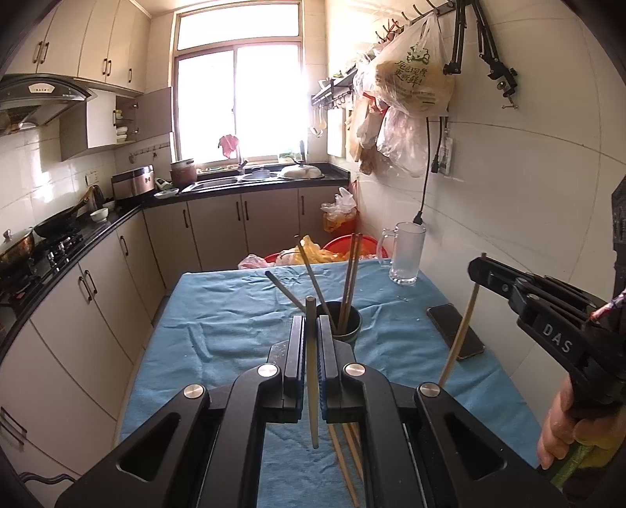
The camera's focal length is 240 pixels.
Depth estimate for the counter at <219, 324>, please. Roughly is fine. 48 cm
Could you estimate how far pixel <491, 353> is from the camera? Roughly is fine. 38 cm
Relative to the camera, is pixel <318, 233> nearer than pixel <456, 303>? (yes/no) no
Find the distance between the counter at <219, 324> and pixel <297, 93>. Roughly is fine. 204 cm
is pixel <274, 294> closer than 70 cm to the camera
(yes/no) yes
